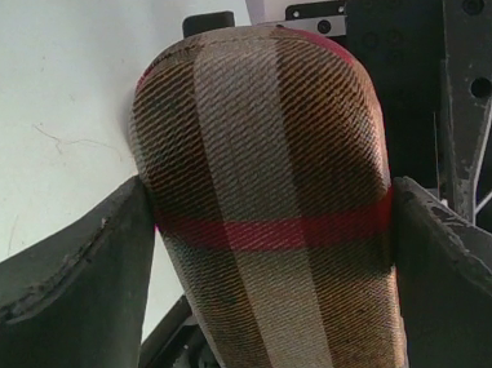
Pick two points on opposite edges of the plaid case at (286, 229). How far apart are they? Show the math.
Physical span ≈ 5.5 cm
Edge pixels: (167, 245), (389, 217)
Apparent span = √((389 − 167)² + (245 − 217)²) = 224 px
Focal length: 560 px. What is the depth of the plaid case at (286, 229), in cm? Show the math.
Depth = focal length × physical span / apparent span = 560 × 5.5 / 224 = 13.8 cm
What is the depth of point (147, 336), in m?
0.47
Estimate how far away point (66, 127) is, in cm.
41.4
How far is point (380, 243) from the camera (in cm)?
13.4
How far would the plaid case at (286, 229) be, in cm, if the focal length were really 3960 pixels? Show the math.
Depth = focal length × physical span / apparent span = 3960 × 5.5 / 224 = 97.2 cm
